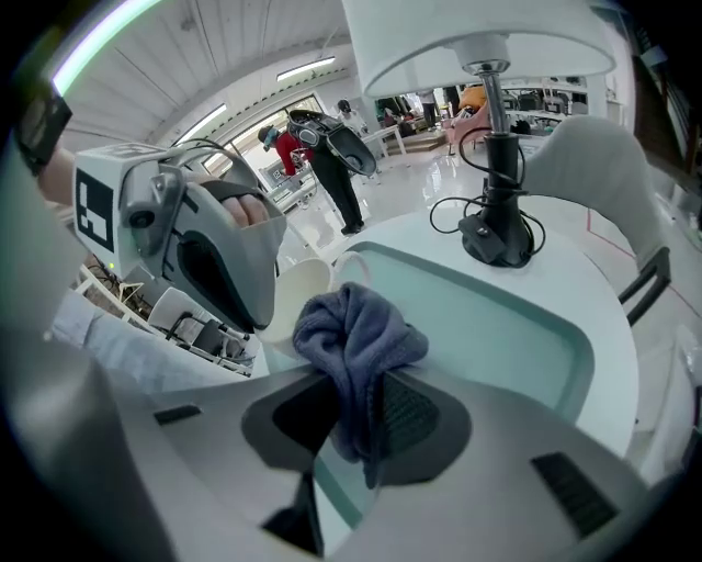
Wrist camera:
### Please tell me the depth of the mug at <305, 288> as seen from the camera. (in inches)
approx. 5.8 inches

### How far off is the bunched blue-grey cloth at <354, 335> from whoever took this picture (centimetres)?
approx. 9.3 centimetres

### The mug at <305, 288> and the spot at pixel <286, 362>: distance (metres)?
approx. 0.126 metres

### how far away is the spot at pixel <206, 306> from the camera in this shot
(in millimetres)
approx. 112 millimetres

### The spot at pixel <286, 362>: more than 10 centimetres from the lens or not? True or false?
true

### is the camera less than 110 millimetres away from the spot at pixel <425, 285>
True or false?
false

